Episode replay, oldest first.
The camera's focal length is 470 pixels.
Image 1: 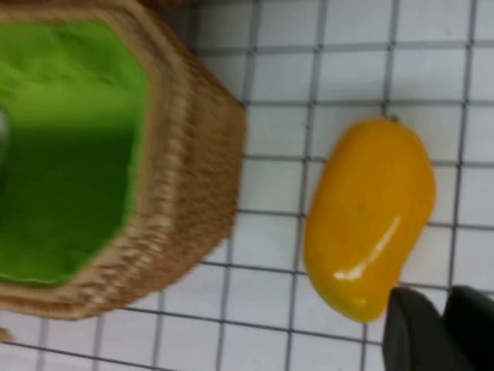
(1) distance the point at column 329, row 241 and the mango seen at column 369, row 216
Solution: 1 in
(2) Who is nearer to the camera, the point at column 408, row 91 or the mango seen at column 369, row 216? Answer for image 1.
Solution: the mango seen at column 369, row 216
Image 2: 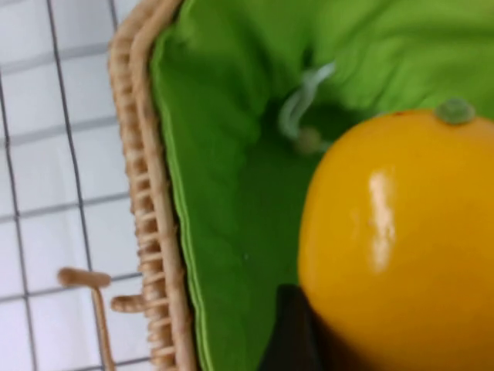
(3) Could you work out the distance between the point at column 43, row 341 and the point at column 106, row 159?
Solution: 5 in
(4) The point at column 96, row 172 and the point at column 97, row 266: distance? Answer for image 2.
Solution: 2 in
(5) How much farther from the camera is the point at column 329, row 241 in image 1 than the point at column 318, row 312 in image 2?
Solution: 7 in
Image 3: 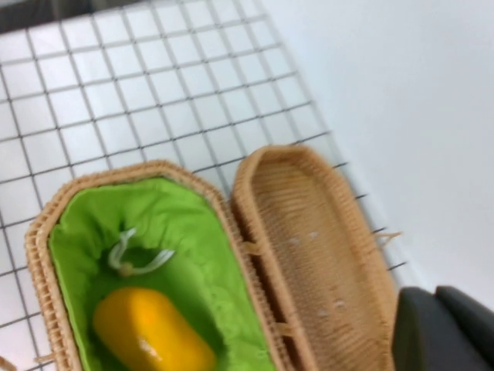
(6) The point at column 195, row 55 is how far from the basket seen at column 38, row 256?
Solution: 14 in
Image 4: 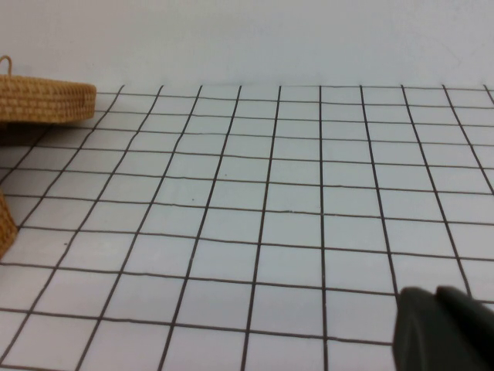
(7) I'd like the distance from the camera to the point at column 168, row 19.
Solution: 21 in
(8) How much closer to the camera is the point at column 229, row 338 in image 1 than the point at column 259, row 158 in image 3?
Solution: 6 in
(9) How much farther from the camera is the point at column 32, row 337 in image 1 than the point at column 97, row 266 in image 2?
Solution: 4 in
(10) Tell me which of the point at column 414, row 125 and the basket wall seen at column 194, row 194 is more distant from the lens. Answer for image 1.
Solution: the point at column 414, row 125
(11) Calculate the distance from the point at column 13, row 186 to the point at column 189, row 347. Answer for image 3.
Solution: 11 in
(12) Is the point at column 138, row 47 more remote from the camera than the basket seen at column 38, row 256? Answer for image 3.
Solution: yes
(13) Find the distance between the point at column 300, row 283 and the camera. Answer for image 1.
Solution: 13 in
